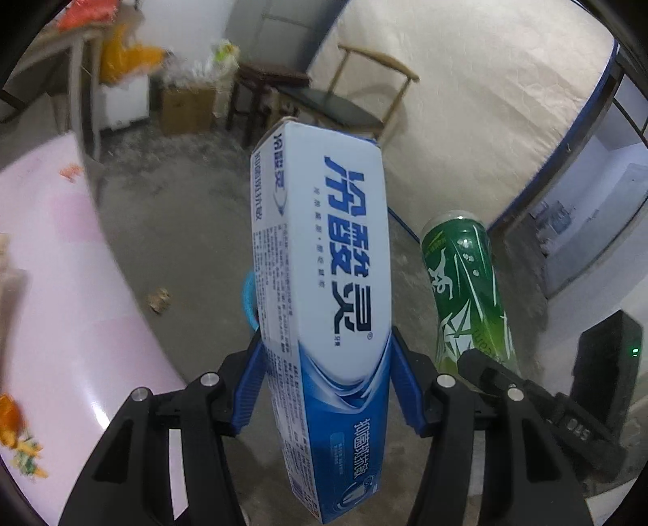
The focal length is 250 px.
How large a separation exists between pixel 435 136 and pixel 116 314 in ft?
4.056

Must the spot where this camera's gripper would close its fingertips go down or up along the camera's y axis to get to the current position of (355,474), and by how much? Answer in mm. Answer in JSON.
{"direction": "down", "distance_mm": 59}

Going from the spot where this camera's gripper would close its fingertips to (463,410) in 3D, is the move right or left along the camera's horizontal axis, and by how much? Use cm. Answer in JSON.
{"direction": "right", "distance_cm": 4.2}

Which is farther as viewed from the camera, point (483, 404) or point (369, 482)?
point (369, 482)

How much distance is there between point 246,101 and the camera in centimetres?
119.4

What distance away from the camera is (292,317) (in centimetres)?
7.7

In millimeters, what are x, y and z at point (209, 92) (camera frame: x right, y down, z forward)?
(-608, -959, 974)

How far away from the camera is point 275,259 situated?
8.3 centimetres

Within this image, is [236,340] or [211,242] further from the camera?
[211,242]

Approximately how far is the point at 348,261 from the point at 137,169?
1216 mm

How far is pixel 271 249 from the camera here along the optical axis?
0.085 metres

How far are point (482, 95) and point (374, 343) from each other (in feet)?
3.947

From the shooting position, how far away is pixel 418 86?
87.9cm

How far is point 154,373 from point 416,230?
124.5cm

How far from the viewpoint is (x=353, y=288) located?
0.279 feet

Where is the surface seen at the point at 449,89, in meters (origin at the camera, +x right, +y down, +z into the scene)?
(0.570, -0.822, 0.792)

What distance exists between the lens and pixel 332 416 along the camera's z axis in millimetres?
80

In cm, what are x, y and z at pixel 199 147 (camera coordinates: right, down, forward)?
(-63.7, -64.1, 105.3)

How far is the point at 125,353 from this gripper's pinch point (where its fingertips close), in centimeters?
16.4

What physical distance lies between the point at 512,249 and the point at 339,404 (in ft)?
8.405

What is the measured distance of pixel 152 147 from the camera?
36.98 inches

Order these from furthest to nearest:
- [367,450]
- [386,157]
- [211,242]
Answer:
1. [386,157]
2. [211,242]
3. [367,450]

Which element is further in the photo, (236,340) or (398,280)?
(398,280)

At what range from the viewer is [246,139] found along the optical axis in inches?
44.71

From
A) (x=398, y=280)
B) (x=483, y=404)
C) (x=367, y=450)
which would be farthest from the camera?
(x=398, y=280)

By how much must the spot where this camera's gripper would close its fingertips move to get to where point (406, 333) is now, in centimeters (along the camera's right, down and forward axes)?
(30.1, 19.0, 71.5)

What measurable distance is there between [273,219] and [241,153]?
4.168 feet
